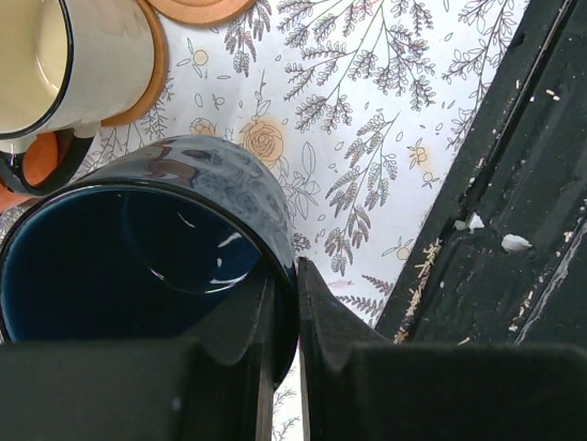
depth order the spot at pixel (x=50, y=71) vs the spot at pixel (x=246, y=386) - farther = the spot at pixel (x=50, y=71)
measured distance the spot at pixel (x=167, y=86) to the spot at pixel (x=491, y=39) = 0.195 m
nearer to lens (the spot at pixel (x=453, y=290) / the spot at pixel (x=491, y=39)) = the spot at pixel (x=491, y=39)
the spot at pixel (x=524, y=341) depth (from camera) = 0.279 m
